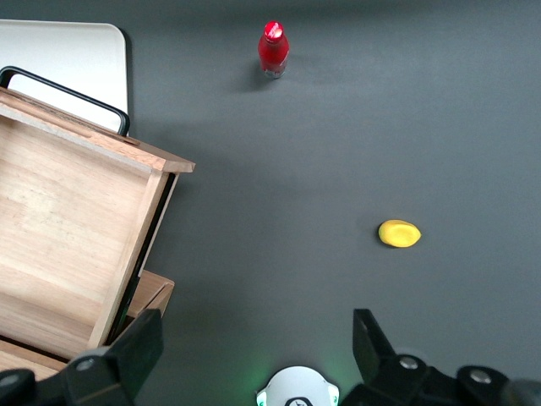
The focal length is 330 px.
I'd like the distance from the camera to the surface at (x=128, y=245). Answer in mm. The camera sees the surface at (x=128, y=245) at a depth of 418 millimeters.
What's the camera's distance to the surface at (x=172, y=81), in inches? From the viewpoint of this photo, the surface at (x=172, y=81) is 25.8 inches away.
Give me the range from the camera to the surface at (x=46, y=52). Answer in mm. The surface at (x=46, y=52) sits 645 millimeters from the camera.
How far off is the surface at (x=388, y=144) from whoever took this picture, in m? The estimated depth of the surface at (x=388, y=144) from the camera is 0.676 meters.
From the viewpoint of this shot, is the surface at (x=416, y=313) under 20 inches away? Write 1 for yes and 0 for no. 0
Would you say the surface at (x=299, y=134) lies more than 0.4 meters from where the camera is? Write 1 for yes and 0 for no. 1
